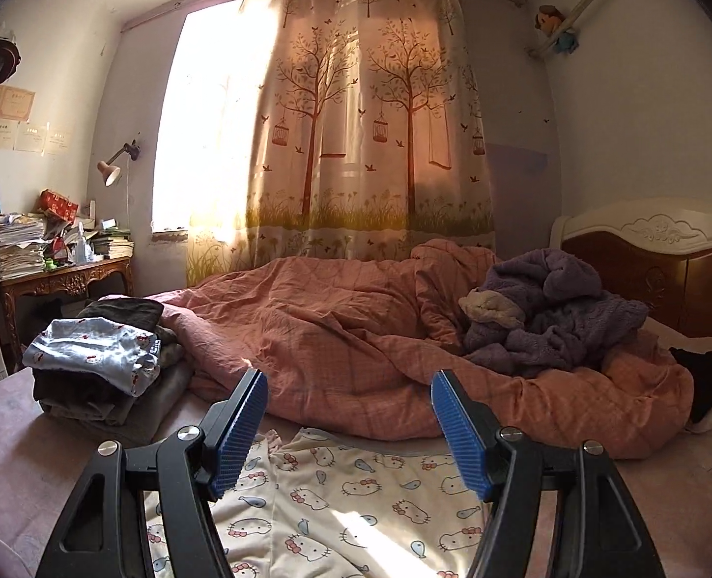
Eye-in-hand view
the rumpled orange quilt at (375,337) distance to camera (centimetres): 59
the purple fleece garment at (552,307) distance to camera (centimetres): 58
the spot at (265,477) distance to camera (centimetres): 34
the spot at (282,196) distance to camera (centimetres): 135
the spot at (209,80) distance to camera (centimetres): 125
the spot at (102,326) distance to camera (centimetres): 41
